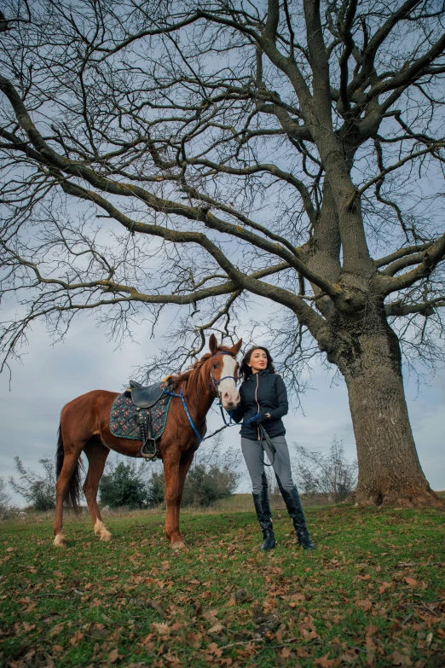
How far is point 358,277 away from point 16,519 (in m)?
10.1

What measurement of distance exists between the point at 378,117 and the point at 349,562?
384 inches

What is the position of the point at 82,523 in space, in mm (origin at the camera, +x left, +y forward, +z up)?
(2767, 9305, -3735)

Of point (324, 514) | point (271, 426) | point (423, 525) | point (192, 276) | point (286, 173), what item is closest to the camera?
point (271, 426)

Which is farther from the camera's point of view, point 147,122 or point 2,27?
point 147,122

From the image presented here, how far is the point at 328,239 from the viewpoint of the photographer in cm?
1081

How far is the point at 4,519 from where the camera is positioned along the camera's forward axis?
492 inches

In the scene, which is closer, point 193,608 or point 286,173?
point 193,608

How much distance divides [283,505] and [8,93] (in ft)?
33.7

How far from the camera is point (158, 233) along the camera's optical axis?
836 centimetres

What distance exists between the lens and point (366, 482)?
8.34 metres

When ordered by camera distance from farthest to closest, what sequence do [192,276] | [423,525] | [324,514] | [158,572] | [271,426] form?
[192,276], [324,514], [423,525], [271,426], [158,572]

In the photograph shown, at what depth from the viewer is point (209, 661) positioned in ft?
8.31

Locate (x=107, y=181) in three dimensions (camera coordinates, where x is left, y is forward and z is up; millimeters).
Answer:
(1847, 7594, 2458)

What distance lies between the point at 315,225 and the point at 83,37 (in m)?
6.22

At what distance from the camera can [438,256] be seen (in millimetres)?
8211

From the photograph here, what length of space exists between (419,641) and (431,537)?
3441 millimetres

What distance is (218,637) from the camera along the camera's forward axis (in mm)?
2793

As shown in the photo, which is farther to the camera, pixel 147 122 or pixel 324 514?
pixel 147 122

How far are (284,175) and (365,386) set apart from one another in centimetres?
568

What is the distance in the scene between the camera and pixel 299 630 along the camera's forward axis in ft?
9.32

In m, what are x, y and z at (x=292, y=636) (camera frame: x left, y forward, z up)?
(-0.42, 2.80, -1.79)

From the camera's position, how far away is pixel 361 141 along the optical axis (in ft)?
36.3
